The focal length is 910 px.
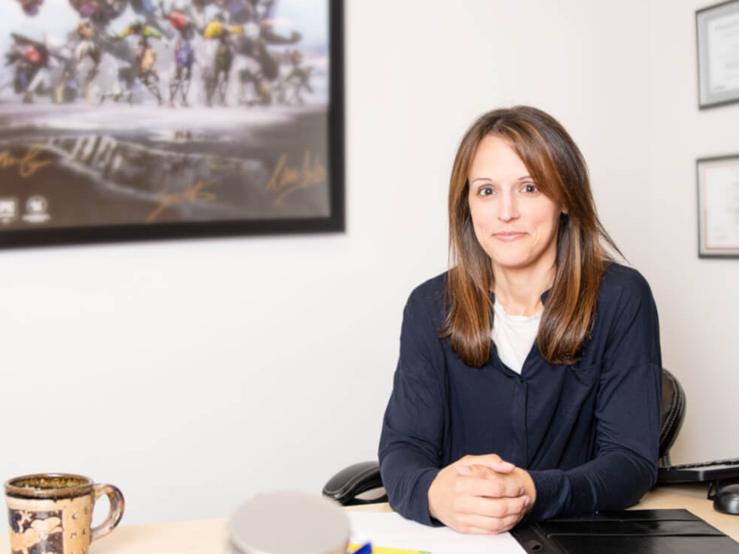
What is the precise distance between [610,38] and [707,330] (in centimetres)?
98

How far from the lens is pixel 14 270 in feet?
7.26

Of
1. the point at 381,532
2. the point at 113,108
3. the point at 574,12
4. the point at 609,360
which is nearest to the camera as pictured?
the point at 381,532

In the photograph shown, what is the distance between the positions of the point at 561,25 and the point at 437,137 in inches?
22.9

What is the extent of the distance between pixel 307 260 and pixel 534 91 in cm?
92

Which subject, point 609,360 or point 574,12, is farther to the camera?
point 574,12

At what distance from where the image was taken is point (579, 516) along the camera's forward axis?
4.58ft

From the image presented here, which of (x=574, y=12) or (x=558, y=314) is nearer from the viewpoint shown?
(x=558, y=314)

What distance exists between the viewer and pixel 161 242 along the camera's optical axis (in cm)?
236

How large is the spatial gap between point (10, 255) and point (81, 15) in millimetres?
618

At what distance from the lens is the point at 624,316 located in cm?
167

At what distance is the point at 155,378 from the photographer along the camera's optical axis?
2367 mm

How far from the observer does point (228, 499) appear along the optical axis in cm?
245

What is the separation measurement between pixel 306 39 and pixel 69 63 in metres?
0.64

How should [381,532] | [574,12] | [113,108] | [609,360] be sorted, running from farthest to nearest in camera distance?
[574,12] > [113,108] > [609,360] > [381,532]

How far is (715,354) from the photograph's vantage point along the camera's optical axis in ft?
8.85

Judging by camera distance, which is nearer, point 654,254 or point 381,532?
point 381,532

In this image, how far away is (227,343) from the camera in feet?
8.02

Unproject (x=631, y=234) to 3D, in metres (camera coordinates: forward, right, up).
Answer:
(2.95, 0.84, 0.14)

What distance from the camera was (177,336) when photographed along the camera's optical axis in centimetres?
239

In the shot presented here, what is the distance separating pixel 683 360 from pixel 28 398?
1.89m

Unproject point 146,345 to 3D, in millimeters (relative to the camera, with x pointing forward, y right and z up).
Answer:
(2356, -578, -177)

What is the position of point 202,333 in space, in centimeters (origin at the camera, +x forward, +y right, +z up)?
(242, -45, -15)
